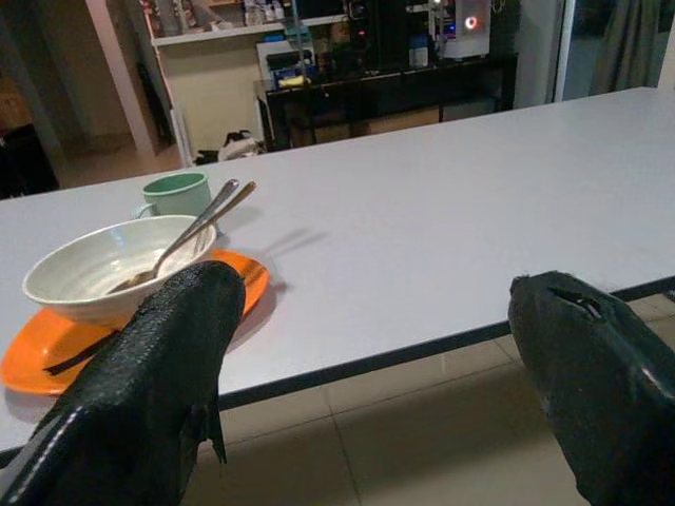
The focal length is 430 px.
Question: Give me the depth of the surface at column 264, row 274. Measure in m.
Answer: That's 0.406 m.

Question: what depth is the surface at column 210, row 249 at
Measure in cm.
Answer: Around 36.6 cm.

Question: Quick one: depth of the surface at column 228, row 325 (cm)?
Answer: The surface at column 228, row 325 sits about 9.1 cm away.

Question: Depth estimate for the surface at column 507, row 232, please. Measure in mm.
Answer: I'd say 455 mm.

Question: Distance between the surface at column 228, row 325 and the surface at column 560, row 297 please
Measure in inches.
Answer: Close to 2.6 in.

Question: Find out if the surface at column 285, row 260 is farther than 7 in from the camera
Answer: Yep.

